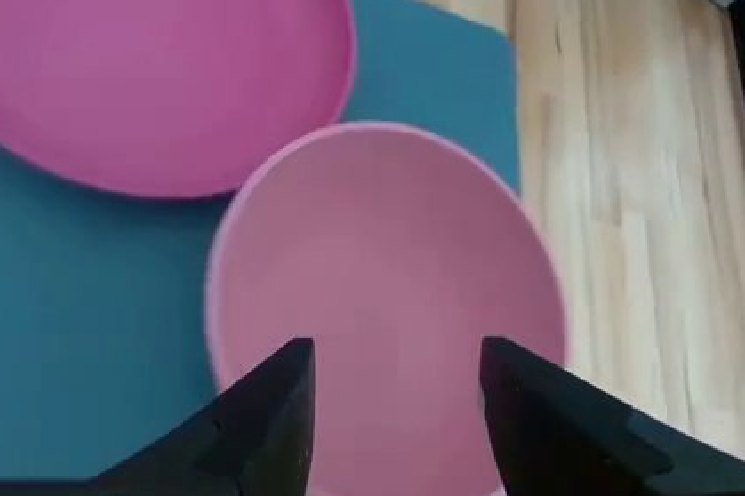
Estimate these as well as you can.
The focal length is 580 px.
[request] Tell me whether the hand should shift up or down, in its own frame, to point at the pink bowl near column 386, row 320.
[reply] down
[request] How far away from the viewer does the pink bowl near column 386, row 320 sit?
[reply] 25.8 cm
